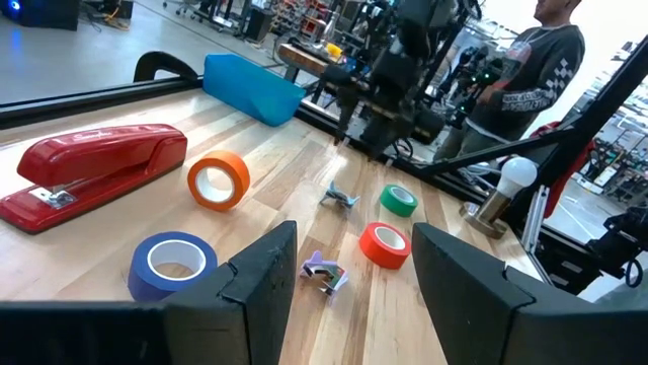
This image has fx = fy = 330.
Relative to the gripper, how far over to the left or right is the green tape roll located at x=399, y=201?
4.3in to the right

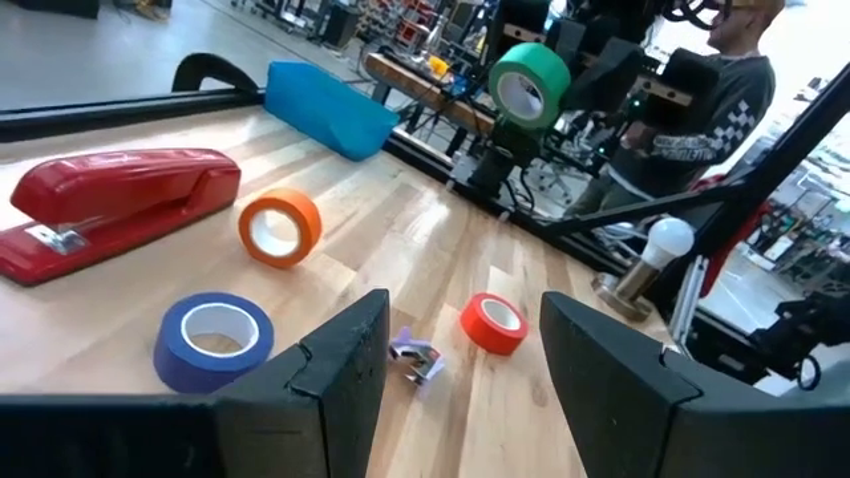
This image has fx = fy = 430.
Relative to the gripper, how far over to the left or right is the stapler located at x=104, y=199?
8.4in to the left

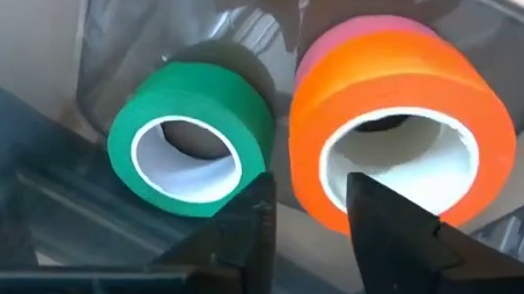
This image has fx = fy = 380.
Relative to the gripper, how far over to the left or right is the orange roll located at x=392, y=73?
0.8in to the right

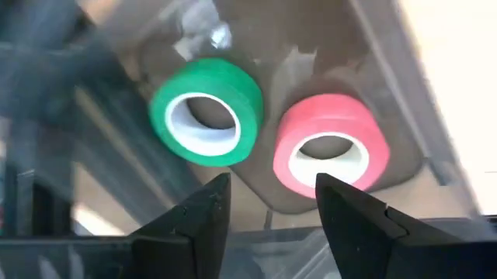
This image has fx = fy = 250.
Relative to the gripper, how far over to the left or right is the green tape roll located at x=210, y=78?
1.2in to the left

